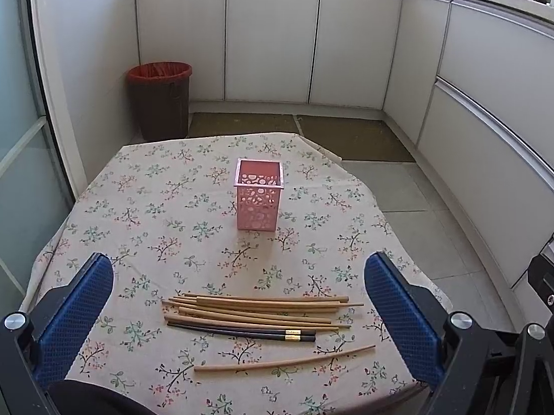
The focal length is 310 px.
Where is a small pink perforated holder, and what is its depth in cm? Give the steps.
Position in the image: (258, 208)
Edges: (256, 230), (260, 160)
Apparent size = √((260 − 256)² + (230 − 160)²) = 70 px
True size ≈ 11.3 cm
Distance = focal length × true size / apparent size = 310 × 11.3 / 70 = 50.0 cm
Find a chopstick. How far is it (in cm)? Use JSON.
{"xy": [331, 355], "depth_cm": 33.0}
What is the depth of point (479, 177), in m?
0.73
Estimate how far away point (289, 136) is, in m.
0.76
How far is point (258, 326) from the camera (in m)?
0.37
